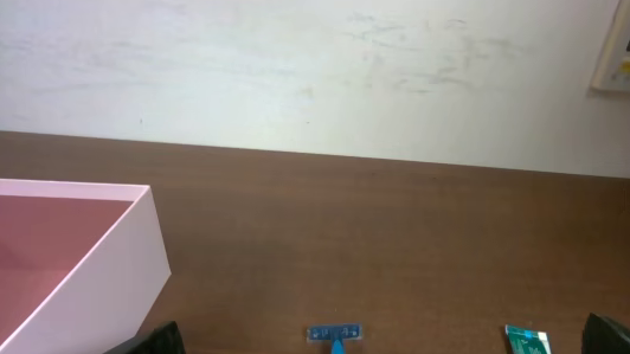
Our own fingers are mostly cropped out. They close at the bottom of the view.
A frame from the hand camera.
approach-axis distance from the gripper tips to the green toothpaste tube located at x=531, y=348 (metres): 0.154
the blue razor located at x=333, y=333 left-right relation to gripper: left
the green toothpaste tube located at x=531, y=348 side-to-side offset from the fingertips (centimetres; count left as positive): -12.7
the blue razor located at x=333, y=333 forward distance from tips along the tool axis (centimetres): 16.1
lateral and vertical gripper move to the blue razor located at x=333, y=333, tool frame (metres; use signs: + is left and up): 0.029, -0.149
